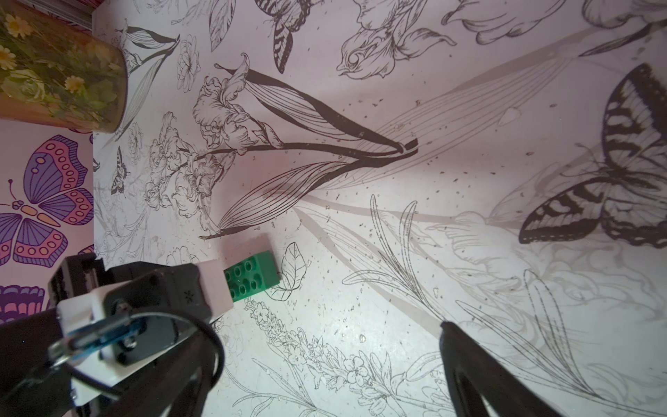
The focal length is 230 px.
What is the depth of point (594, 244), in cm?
11.9
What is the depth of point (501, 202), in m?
0.138
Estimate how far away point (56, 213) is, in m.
0.516
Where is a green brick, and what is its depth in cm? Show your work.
Location: (251, 277)
Edge pixels: (245, 259), (258, 292)
Size in pixels = sqrt((258 - 245)**2 + (292 - 259)**2) = 35 px
Real size ~ 3.1 cm
Depth = focal length * real size / size in pixels = 230 * 3.1 / 35 = 20.4 cm
